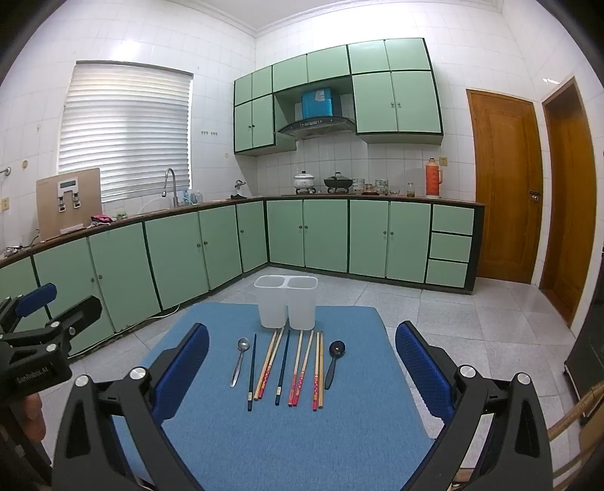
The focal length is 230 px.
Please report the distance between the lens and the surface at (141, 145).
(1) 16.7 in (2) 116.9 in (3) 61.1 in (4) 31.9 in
3
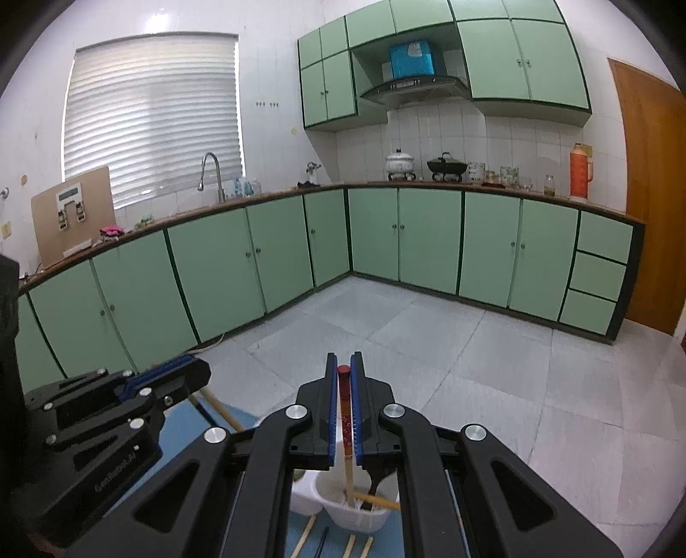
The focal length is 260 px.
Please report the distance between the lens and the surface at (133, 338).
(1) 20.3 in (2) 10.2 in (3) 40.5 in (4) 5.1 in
3
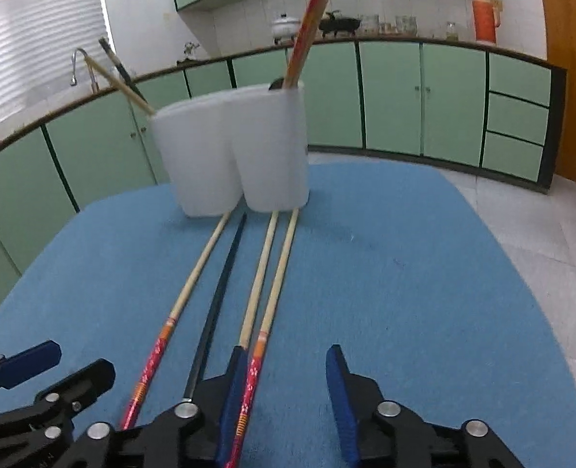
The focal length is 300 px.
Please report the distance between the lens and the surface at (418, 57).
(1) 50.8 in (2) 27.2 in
1
